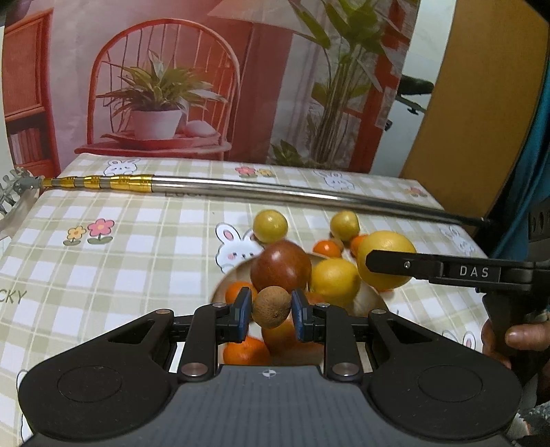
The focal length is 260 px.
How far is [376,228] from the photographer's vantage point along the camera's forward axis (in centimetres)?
44.3

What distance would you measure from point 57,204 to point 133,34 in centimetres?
48.4

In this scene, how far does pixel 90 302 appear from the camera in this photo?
0.23m

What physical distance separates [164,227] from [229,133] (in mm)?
475

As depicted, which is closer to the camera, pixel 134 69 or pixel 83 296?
pixel 83 296

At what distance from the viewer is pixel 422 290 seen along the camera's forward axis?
1.106ft

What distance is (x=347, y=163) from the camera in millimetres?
878

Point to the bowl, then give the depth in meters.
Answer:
(370, 301), 0.277 meters

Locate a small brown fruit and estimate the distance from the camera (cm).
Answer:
(271, 306), 13.4 cm

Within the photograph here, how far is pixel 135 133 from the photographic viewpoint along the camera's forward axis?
63.7cm

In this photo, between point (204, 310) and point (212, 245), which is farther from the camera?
point (212, 245)

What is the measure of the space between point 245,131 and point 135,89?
35.3 centimetres

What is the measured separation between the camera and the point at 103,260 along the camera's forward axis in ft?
0.91

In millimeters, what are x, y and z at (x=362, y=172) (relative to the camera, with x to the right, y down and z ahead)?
(350, -234, 925)

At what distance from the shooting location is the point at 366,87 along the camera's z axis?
0.70 metres

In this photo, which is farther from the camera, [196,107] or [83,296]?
[196,107]

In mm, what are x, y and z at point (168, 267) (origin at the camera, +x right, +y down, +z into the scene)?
(-124, 41, 293)

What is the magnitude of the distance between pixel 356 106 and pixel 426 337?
0.84 meters

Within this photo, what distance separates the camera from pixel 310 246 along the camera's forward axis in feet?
1.20
